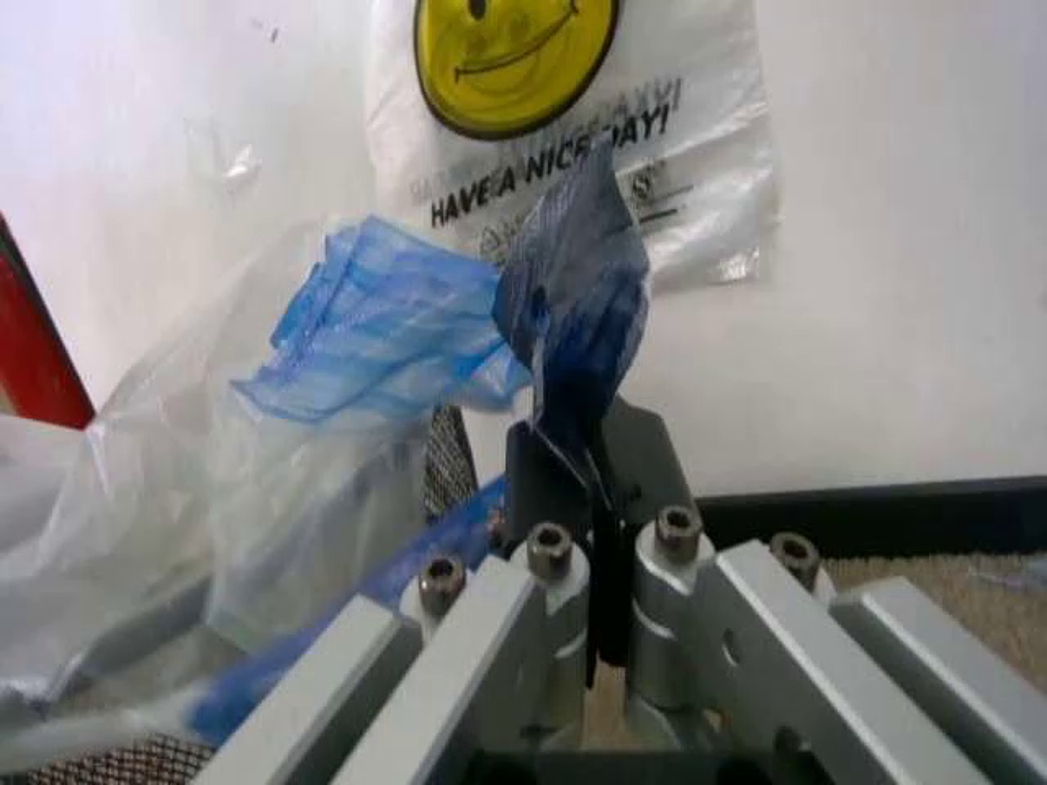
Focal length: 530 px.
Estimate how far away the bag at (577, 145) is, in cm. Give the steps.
True size ~ 33.1 cm
Opposite edges: (368, 145), (769, 145)
Apparent size = 769 - 368 = 401 px
Distance = focal length * true size / apparent size = 530 * 33.1 / 401 = 43.7 cm
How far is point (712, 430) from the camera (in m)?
0.465
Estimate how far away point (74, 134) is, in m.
0.625
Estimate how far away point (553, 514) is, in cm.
10.0
